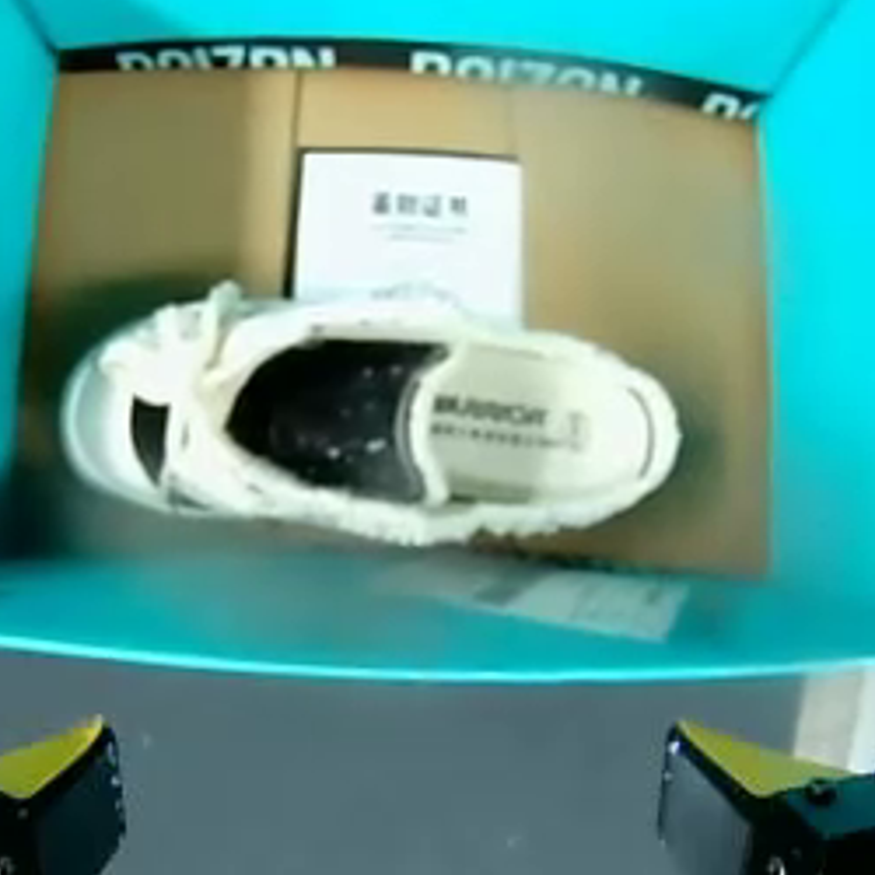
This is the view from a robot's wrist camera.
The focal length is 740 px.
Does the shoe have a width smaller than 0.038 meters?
No
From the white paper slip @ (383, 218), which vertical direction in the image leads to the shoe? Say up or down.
Down
